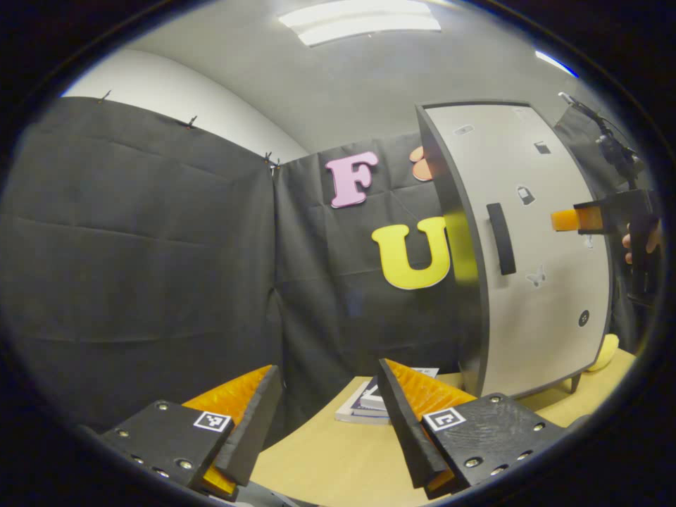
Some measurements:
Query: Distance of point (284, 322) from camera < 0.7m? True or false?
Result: false
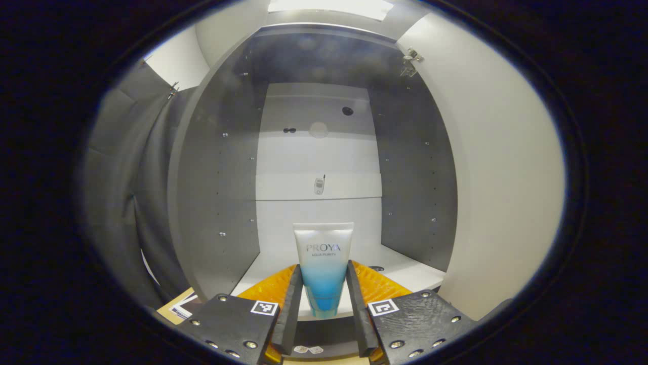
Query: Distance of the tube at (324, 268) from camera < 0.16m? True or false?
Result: true
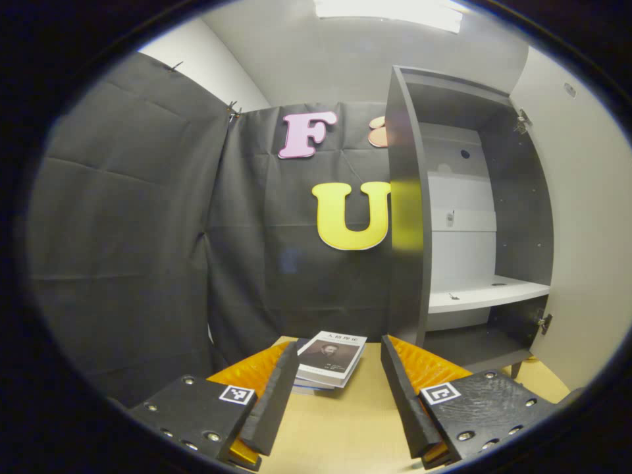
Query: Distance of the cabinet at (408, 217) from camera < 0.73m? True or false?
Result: true
